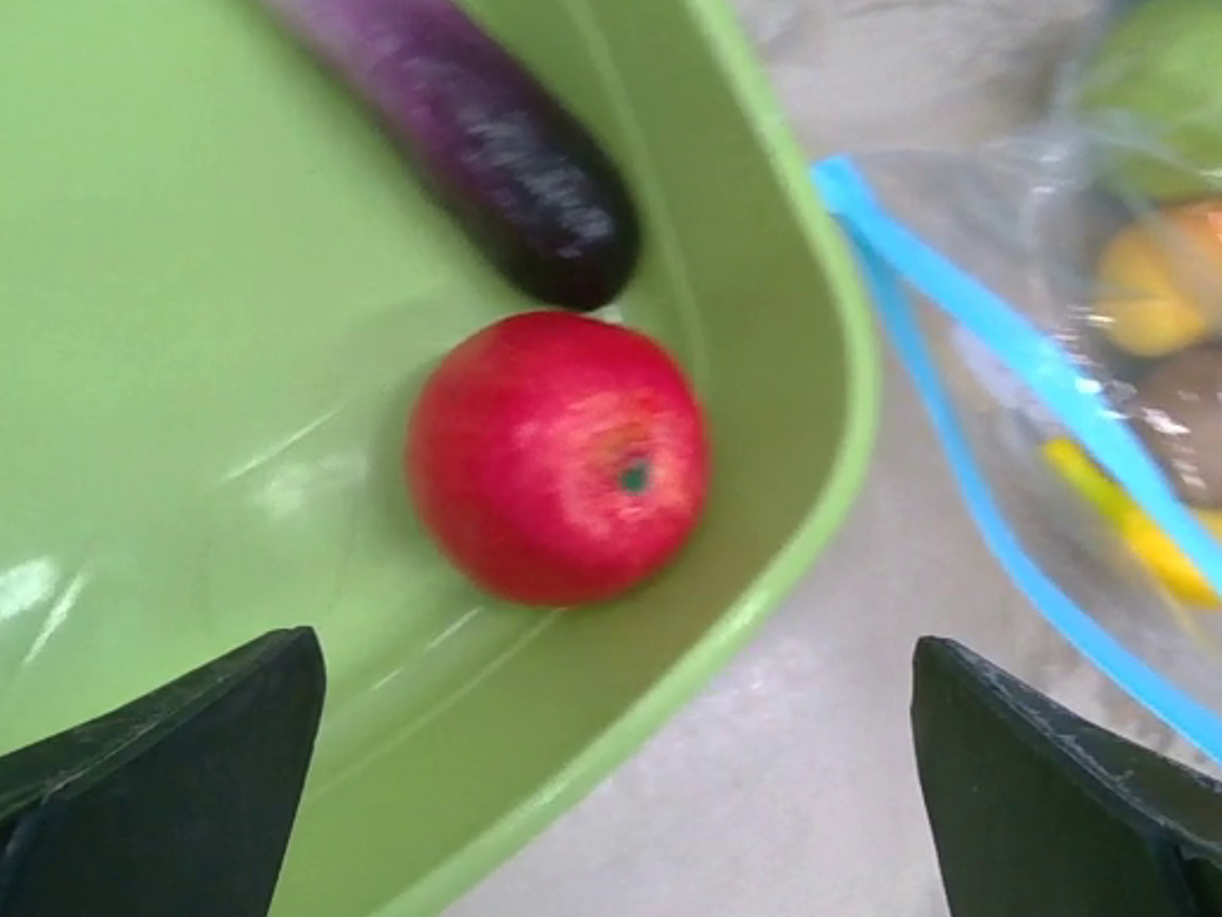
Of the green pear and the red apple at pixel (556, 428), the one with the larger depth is the green pear.
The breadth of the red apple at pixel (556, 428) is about 3 in.
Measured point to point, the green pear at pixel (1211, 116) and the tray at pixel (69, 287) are 14 in apart.
